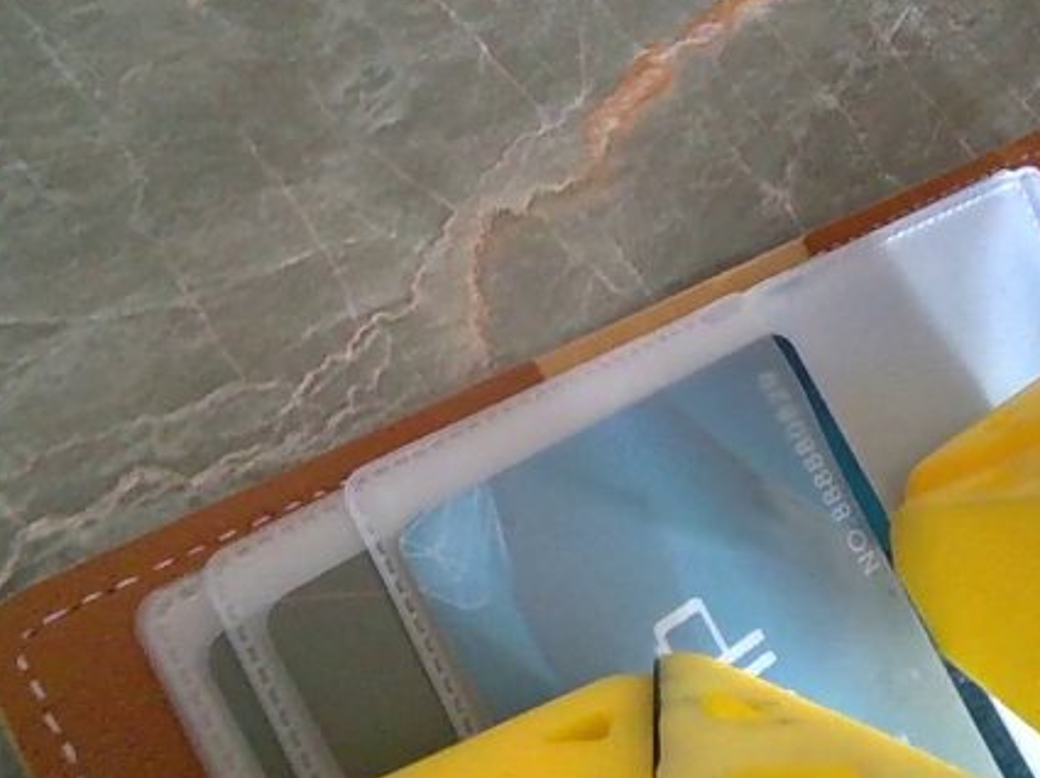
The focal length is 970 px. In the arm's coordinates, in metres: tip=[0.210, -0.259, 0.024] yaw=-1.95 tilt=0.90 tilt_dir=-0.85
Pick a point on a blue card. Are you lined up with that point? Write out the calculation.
Blue card: pixel (674, 551)
Going straight down, the gripper lands at: (607, 709)
Error right in the image ≈ 0.003 m
Error up in the image ≈ 0.016 m
Image right, in the arm's axes = (cos(yaw), sin(yaw)) = (cos(-1.95), sin(-1.95)) = (-0.370, -0.929)
Image up, in the arm's axes = (-sin(yaw), cos(yaw)) = (0.929, -0.370)
Move = error right · image right + error up · image up = 0.003 · (-0.370, -0.929) + 0.016 · (0.929, -0.370) = (0.014, -0.009) m
Target = tip + move = (0.210, -0.259) + (0.014, -0.009) = (0.224, -0.268) m
Distance to move = √(0.014² + (-0.009)²) = 0.017 m
Lined up (within 0.02 m)? 0.017 < 0.02, so yes
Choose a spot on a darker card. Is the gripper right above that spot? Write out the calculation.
Darker card: pixel (356, 674)
Going straight down, the gripper lands at: (607, 709)
Error right in the image ≈ -0.028 m
Error up in the image ≈ 0.004 m
Image right, in the arm's axes = (cos(yaw), sin(yaw)) = (cos(-1.95), sin(-1.95)) = (-0.370, -0.929)
Image up, in the arm's axes = (-sin(yaw), cos(yaw)) = (0.929, -0.370)
Move = error right · image right + error up · image up = -0.028 · (-0.370, -0.929) + 0.004 · (0.929, -0.370) = (0.014, 0.025) m
Target = tip + move = (0.210, -0.259) + (0.014, 0.025) = (0.224, -0.234) m
Distance to move = √(0.014² + 0.025²) = 0.029 m
Lined up (within 0.02 m)? 0.029 ≥ 0.02, so no
